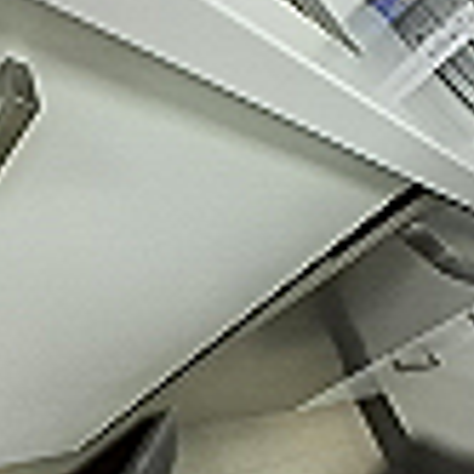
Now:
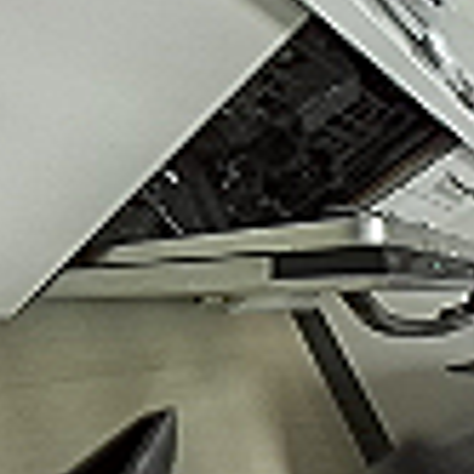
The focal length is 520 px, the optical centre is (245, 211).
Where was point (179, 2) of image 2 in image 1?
[284, 178]
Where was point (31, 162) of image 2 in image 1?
[117, 319]
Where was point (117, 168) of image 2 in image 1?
[201, 314]
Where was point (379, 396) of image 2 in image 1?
out of view
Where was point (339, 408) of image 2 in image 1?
out of view
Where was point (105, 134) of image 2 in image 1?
[193, 289]
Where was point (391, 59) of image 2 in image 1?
out of view
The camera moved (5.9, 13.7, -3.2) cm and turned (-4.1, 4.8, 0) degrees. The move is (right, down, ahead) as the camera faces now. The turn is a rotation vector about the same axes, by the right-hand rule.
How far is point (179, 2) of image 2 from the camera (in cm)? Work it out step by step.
In image 1: (284, 178)
Lens distortion: small
With the camera's turn undone = (284, 178) rotated by (4.1, -4.8, 0) degrees = (240, 141)
Shift in y = 141 - 2 = 139 px
Pixels from centre = 141 - 211 = -70 px
Depth = (focal length * move down - pixels from centre * move ahead) / shift = (520 * 13.7 - (-70) * (-3.2)) / 139 = (7124 - 224) / 139 = 6900 / 139 = 49.6 cm
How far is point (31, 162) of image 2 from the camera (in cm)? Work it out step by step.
In image 1: (117, 319)
Lens distortion: small
With the camera's turn undone = (117, 319) rotated by (4.1, -4.8, 0) degrees = (72, 283)
Shift in y = 283 - 162 = 121 px
Pixels from centre = 283 - 211 = 72 px
Depth = (focal length * move down - pixels from centre * move ahead) / shift = (520 * 13.7 - 72 * (-3.2)) / 121 = (7124 - (-230.4)) / 121 = 7354.4 / 121 = 60.8 cm
